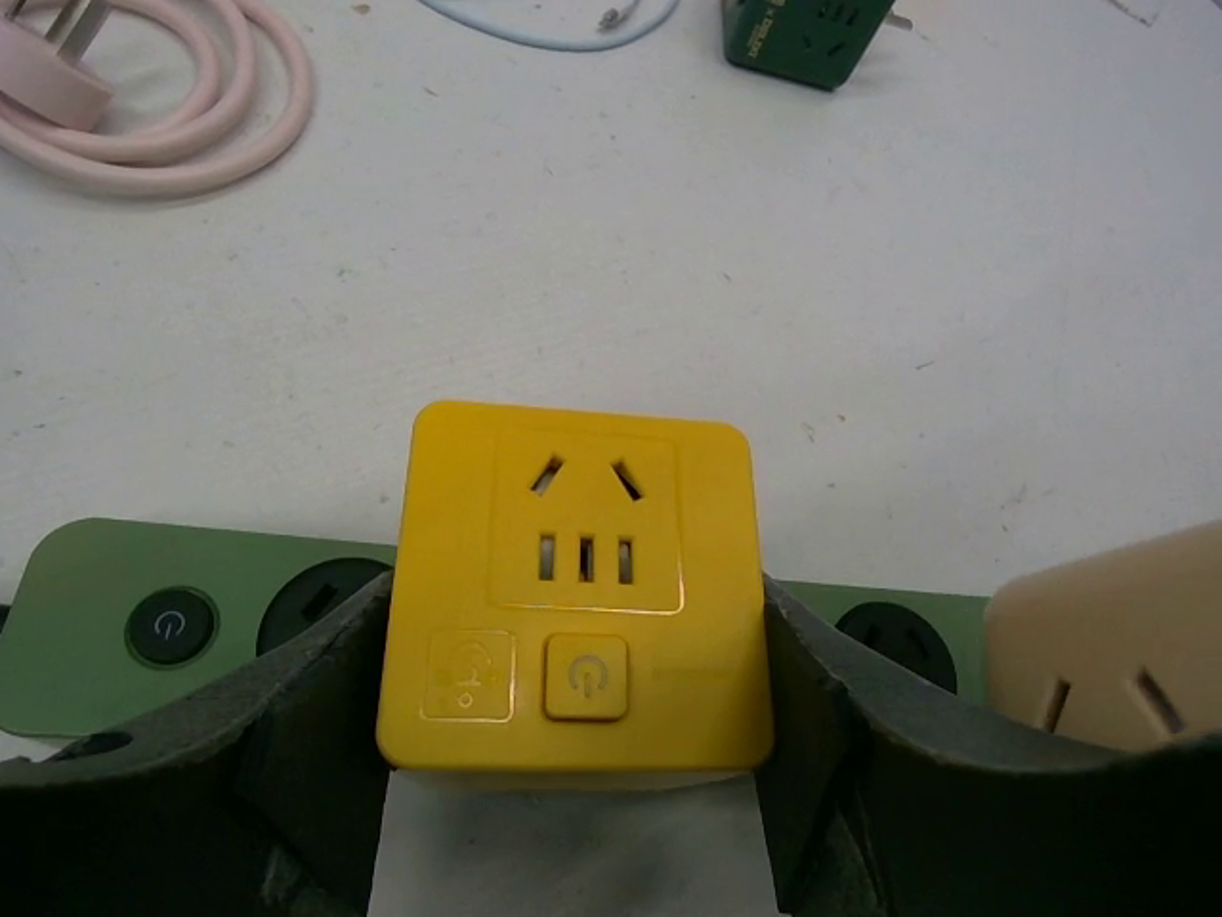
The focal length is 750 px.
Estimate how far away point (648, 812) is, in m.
0.189
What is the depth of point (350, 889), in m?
0.105
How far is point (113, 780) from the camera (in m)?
0.061
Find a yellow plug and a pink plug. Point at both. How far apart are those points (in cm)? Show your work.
Yellow plug: at (579, 600), depth ≈ 11.2 cm
Pink plug: at (44, 77), depth ≈ 20.6 cm
Difference in the image plane ≈ 20.2 cm
Depth difference = 20.6 - 11.2 = 9.4 cm
Distance = √(difference in the image plane² + depth difference²) = √(20.2² + 9.4²) = 22.3 cm
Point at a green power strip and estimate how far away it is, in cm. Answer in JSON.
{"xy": [134, 612], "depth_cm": 16.3}
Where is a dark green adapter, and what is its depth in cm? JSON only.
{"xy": [812, 42], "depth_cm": 31.0}
